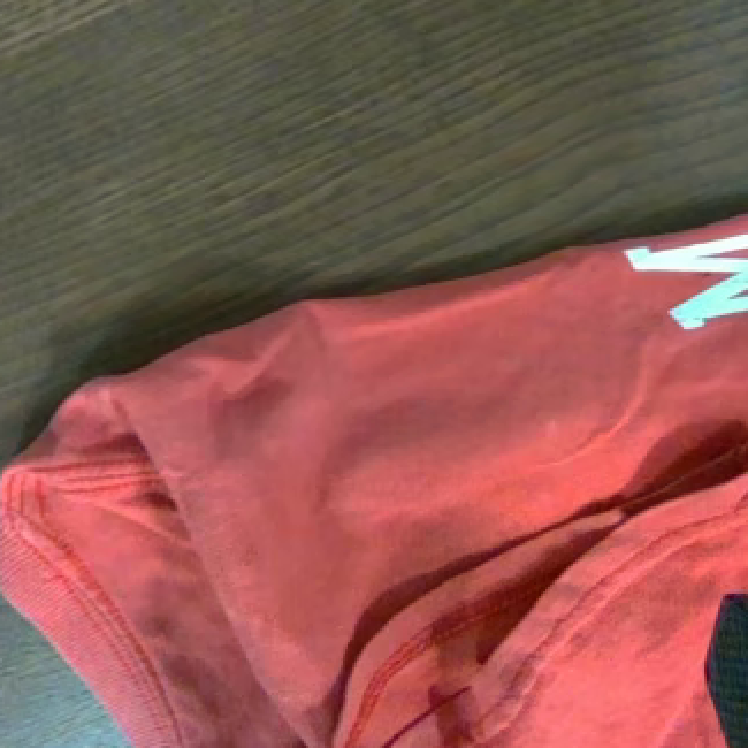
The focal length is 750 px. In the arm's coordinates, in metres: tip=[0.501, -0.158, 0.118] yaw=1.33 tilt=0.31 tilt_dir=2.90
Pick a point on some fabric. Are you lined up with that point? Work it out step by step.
Fabric: at (380, 532)
Spot straight below the gripper: (350, 439)
Error right in the image ≈ 0.009 m
Error up in the image ≈ -0.027 m
Image right, in the arm's axes = (cos(yaw), sin(yaw)) = (cos(1.33), sin(1.33)) = (0.238, 0.971)
Image up, in the arm's axes = (-sin(yaw), cos(yaw)) = (-0.971, 0.238)
Move = error right × image right + error up × image up = 0.009 × (0.238, 0.971) + (-0.027) × (-0.971, 0.238) = (0.028, 0.002) m
New position = tip + move = (0.501, -0.158) + (0.028, 0.002) = (0.529, -0.156) m
Length of the move = √(0.028² + 0.002²) = 0.028 m
Lined up (within 0.02 m)? 0.028 ≥ 0.02, so no
